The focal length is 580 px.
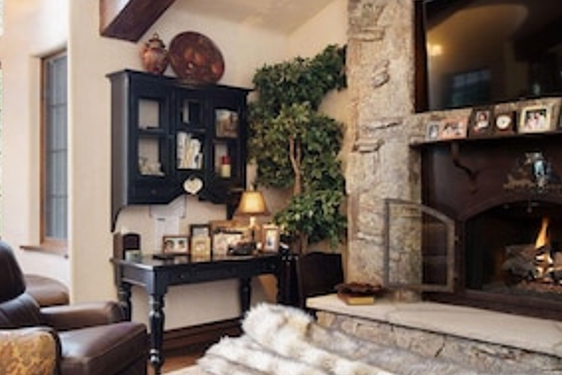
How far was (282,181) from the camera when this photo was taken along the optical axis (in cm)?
471

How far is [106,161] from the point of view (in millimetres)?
4038

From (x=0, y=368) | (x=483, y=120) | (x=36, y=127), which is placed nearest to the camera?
(x=0, y=368)

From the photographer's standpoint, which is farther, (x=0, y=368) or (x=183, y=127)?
(x=183, y=127)

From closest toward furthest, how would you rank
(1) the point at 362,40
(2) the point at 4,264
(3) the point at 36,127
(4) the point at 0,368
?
(4) the point at 0,368 < (2) the point at 4,264 < (1) the point at 362,40 < (3) the point at 36,127

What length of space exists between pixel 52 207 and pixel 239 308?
1.76 metres

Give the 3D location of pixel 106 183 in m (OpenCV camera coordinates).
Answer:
(-1.21, -0.02, 4.04)

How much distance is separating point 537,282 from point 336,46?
2276mm

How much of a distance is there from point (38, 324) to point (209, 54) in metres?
2.40

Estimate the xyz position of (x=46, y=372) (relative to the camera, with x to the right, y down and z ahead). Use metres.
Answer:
(-0.84, 0.67, 2.07)

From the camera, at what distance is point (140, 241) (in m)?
4.17

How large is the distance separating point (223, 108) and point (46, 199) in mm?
1733

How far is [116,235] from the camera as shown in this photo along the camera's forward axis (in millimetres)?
4054

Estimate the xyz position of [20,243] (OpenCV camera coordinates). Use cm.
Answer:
(-222, 48, 495)

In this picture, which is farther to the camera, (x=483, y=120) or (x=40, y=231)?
(x=40, y=231)

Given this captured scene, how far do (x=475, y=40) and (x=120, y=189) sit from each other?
250cm

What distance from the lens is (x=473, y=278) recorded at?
3.83 meters

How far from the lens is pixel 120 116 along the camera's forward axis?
399 cm

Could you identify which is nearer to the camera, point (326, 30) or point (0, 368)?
point (0, 368)

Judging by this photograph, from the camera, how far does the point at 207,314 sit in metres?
4.51

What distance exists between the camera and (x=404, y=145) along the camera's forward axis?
395 cm

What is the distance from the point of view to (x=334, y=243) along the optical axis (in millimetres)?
4528

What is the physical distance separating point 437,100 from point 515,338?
1.58m
